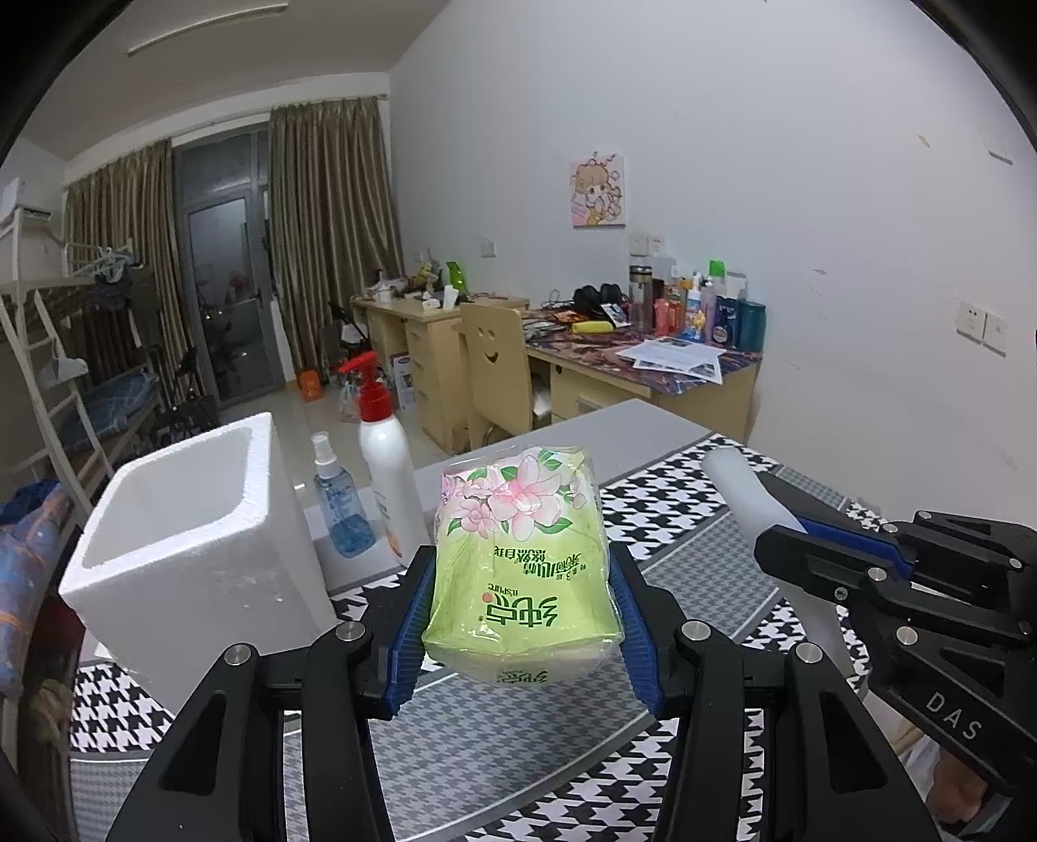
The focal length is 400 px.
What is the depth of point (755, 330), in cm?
100.7
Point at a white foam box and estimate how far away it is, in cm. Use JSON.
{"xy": [195, 538], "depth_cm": 15.4}
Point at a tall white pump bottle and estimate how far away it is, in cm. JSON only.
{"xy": [386, 473], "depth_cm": 30.7}
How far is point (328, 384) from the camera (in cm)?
321.6
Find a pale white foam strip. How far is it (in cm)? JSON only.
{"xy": [739, 486], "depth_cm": 13.6}
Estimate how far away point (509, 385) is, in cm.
121.4
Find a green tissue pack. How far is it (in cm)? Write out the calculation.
Location: (519, 570)
Edge pixels: (435, 584), (608, 554)
Span in the image = √((608 − 435)² + (584 − 554)²) = 176 px
Physical span ≈ 5.1 cm
Depth = focal length × physical span / span in the image = 400 × 5.1 / 176 = 11.6 cm
